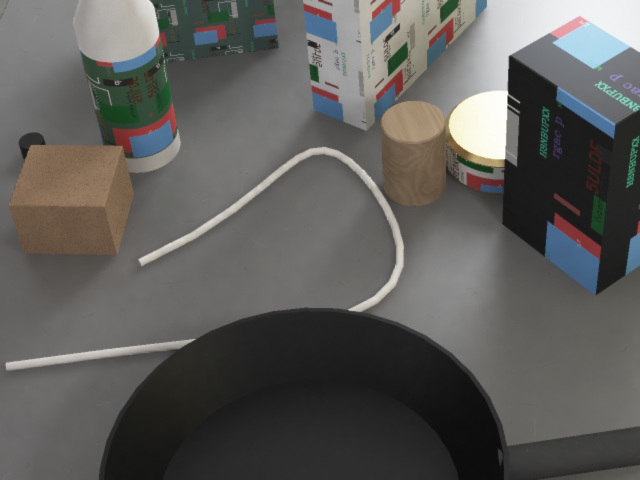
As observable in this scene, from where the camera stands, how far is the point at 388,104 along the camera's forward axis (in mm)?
1058

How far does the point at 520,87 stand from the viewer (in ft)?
2.82

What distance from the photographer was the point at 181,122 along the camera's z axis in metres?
1.07

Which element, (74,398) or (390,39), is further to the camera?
(390,39)

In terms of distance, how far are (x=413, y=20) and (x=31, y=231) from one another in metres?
0.34

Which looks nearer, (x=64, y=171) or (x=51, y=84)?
(x=64, y=171)

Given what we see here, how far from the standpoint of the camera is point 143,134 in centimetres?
100.3

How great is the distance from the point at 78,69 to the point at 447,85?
1.026 ft

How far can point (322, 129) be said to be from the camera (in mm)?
1050

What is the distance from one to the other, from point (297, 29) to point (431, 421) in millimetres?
436

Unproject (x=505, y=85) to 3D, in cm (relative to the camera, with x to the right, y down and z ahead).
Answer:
(15.0, -12.5, 107.2)

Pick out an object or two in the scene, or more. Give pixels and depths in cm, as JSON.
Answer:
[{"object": "box", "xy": [72, 199], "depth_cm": 93.9}]

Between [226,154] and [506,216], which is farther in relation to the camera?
[226,154]

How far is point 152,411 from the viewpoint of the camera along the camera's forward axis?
0.83 meters

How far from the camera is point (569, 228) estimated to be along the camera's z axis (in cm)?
89.3

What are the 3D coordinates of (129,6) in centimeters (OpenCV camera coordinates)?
(-13.4, -16.5, 93.6)

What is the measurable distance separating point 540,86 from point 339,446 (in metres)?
0.26

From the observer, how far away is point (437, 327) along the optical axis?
899mm
